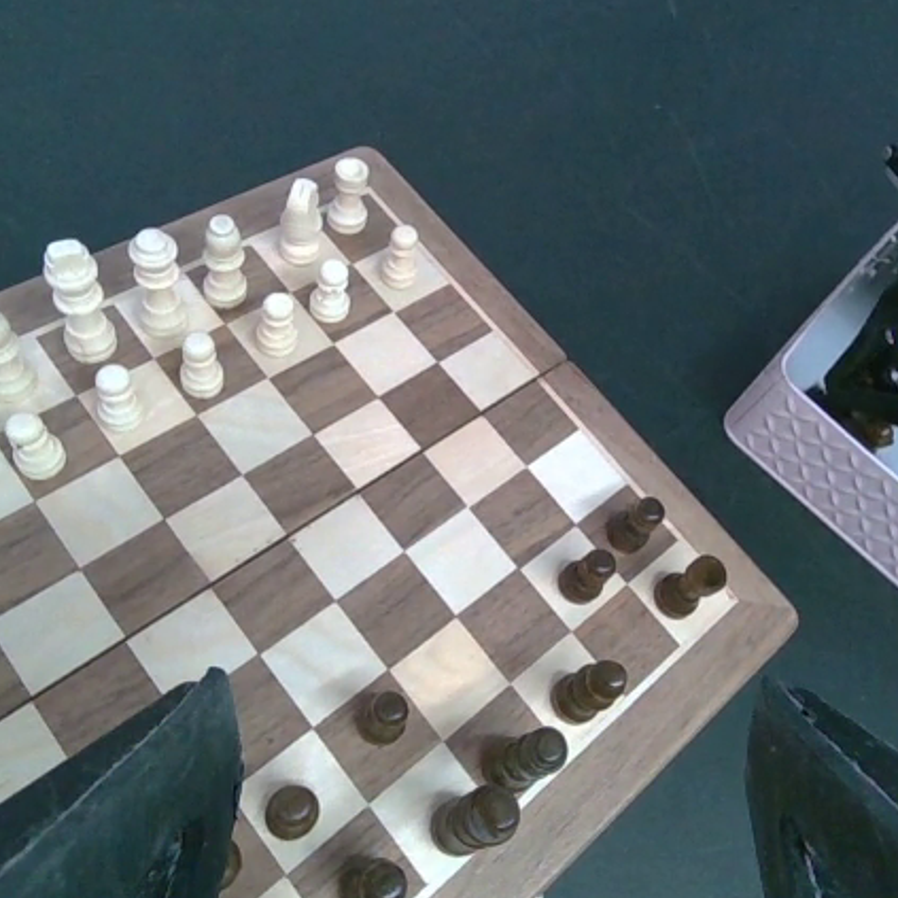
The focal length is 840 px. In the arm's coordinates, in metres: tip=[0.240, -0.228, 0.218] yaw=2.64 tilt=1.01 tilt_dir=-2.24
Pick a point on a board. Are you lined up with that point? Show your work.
Board: at (340, 544)
Going straight down, the gripper lands at: (346, 856)
Error right in the image ~ -0.011 m
Error up in the image ~ 0.100 m
Image right, in the arm's axes = (cos(yaw), sin(yaw)) = (cos(2.64), sin(2.64)) = (-0.877, 0.481)
Image up, in the arm's axes = (-sin(yaw), cos(yaw)) = (-0.481, -0.877)
Move = error right * image right + error up * image up = -0.011 * (-0.877, 0.481) + 0.100 * (-0.481, -0.877) = (-0.038, -0.093) m
Goal = tip + move = (0.240, -0.228) + (-0.038, -0.093) = (0.202, -0.321) m
Distance to move = sqrt((-0.038)**2 + (-0.093)**2) = 0.100 m
Lined up (within 0.02 m)? 0.100 >= 0.02, so no
